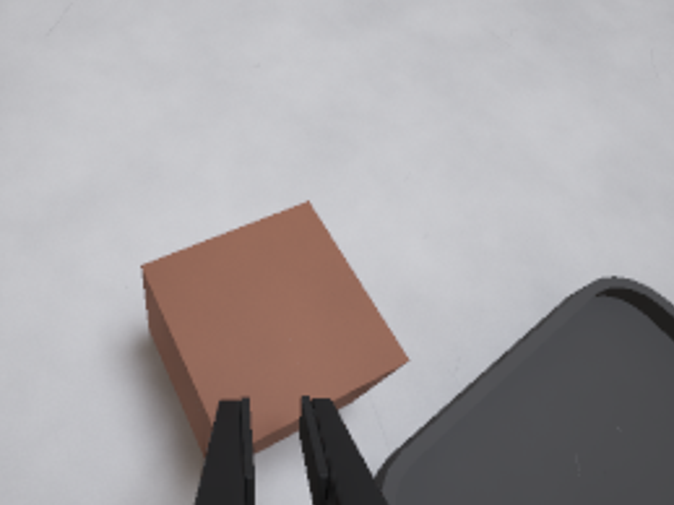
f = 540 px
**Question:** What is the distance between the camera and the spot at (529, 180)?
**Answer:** 261 millimeters

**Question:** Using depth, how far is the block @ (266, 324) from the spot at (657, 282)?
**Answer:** 185 millimeters

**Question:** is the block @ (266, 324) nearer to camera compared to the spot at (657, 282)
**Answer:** yes

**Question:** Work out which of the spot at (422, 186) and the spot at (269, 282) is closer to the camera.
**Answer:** the spot at (269, 282)

